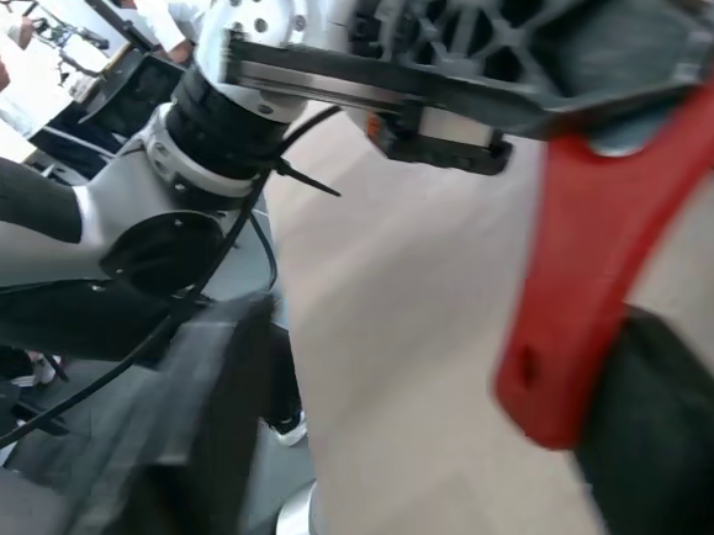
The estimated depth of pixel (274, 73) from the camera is one hundred seventeen millimetres.
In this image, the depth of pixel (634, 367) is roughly sixty-four millimetres.
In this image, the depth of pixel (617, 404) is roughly sixty-seven millimetres.
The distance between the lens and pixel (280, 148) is two hundred sixty-nine millimetres.
